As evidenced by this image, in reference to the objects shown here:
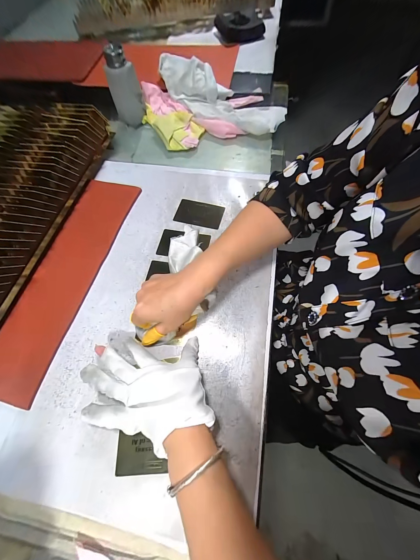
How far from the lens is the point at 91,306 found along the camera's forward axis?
0.34 metres

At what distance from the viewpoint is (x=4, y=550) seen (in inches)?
9.48

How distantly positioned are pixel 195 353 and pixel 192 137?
0.46 m

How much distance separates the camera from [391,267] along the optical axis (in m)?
0.16

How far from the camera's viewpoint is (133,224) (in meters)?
0.40

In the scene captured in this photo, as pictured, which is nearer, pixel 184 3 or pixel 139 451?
pixel 139 451

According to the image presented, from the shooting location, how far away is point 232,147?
18.91 inches

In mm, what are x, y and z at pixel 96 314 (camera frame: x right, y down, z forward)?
(-170, 52, 333)

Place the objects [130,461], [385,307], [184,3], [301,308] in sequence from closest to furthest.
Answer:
[385,307], [301,308], [130,461], [184,3]

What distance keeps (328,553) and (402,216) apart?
4.022ft

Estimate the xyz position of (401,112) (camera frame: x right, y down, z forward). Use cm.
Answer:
(13.9, -12.2, 16.1)

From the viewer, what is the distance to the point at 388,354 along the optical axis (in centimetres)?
14.0

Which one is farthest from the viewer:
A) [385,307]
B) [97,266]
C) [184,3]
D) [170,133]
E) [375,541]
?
[375,541]

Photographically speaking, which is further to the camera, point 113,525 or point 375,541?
point 375,541

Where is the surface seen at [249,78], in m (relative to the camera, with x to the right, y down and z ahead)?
(0.096, -0.487, 0.536)

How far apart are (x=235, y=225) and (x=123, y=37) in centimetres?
84.1

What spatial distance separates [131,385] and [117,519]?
0.450 feet

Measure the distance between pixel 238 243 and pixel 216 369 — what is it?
0.17 m

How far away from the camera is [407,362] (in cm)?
13.1

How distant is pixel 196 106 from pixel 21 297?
533 mm

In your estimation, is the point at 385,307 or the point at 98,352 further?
the point at 98,352

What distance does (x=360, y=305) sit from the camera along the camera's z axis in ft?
0.58

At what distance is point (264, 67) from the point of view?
1.782 ft
